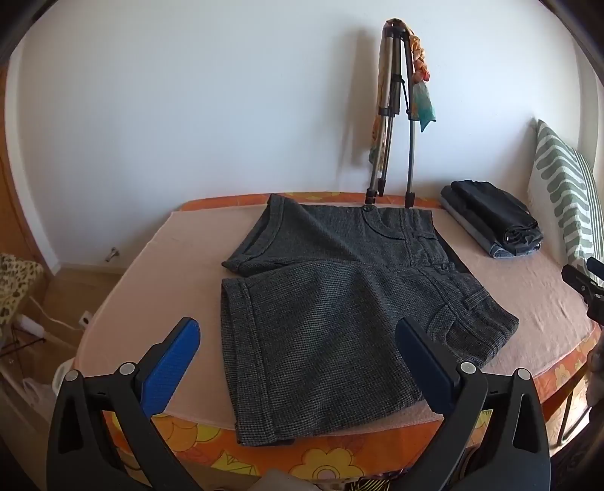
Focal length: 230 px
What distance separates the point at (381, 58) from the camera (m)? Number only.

0.380

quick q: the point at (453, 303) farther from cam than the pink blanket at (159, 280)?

No

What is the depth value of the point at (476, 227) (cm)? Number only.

43.8

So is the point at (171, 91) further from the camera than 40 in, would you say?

No

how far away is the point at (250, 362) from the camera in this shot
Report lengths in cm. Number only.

24.3

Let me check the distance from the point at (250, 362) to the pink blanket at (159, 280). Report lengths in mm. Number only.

259

